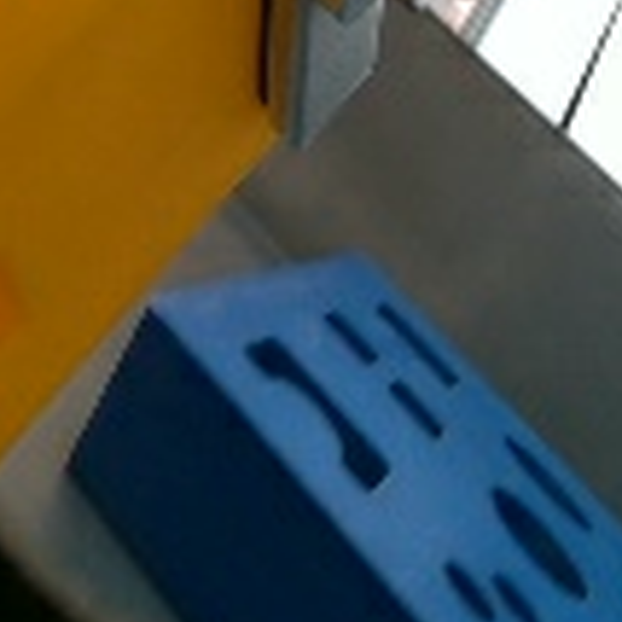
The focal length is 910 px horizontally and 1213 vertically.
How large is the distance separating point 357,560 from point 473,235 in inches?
12.77

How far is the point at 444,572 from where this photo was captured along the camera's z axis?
28.3 cm

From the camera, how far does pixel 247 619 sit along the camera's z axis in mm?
260

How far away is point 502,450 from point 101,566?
0.201 m

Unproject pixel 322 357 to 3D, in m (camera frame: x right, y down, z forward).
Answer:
(0.004, 0.012, 0.331)

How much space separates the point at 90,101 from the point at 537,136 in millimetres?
473

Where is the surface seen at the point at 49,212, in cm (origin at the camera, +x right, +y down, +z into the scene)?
(-3.2, -0.9, 10.9)

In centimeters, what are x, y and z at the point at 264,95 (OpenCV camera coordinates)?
(-0.7, -2.5, 14.0)

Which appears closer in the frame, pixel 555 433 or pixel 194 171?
pixel 194 171

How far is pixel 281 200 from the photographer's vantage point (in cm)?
57.9

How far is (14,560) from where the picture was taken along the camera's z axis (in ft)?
0.452

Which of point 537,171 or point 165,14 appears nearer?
point 165,14

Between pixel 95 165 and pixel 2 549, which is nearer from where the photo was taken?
pixel 95 165

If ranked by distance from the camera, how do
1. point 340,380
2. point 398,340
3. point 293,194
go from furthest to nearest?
point 293,194
point 398,340
point 340,380

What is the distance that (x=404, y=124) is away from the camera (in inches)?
22.24

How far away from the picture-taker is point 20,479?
10.14 inches

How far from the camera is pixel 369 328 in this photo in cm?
39.5

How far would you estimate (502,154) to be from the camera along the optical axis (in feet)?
1.807

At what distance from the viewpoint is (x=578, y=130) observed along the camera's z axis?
65.1 cm

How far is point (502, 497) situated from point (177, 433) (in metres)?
0.156

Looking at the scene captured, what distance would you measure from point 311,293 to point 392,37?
241 millimetres

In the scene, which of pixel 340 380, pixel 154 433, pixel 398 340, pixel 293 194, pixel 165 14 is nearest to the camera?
pixel 165 14

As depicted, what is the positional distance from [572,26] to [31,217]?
22.25 inches
